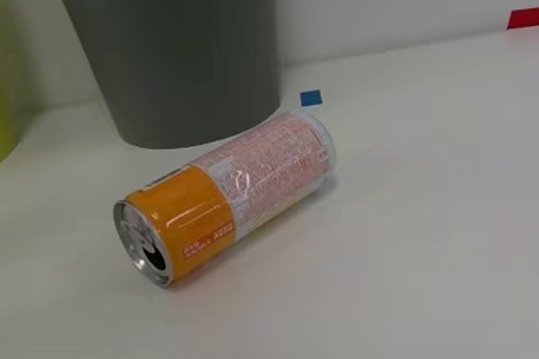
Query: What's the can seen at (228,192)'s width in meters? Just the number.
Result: 0.051
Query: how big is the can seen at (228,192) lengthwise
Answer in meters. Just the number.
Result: 0.138
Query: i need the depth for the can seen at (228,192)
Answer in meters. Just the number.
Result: 0.289
